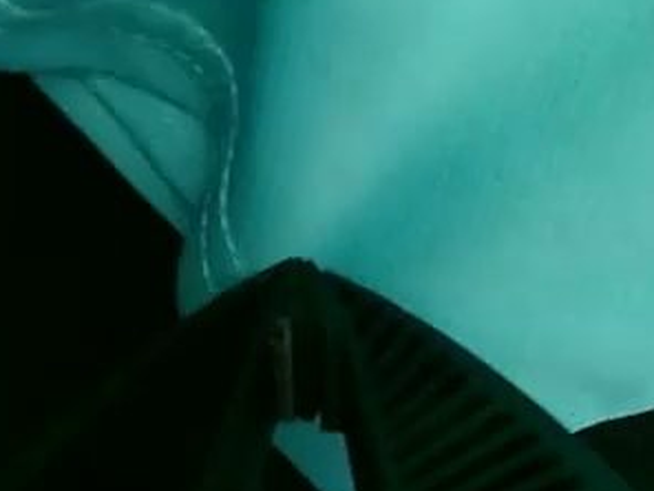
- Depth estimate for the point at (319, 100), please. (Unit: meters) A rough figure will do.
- About 0.13 meters.
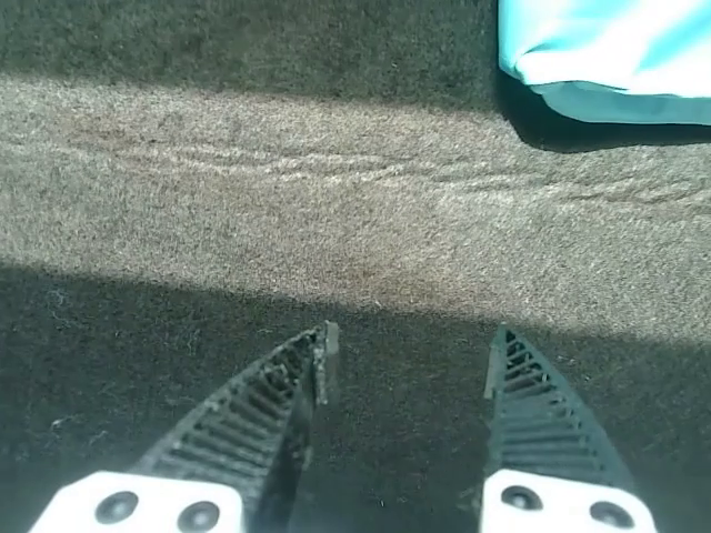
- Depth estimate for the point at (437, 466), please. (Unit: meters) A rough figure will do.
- About 0.24 meters.
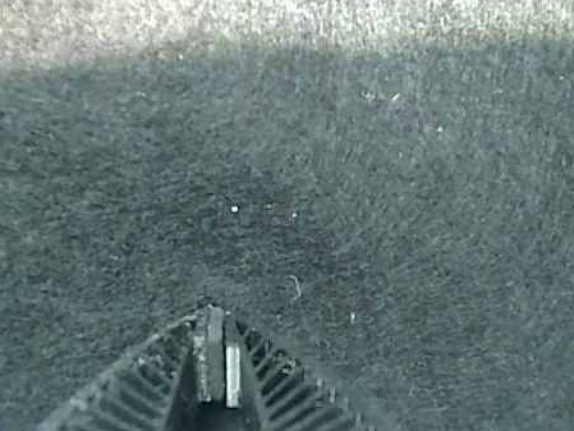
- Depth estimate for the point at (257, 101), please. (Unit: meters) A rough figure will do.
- About 0.12 meters.
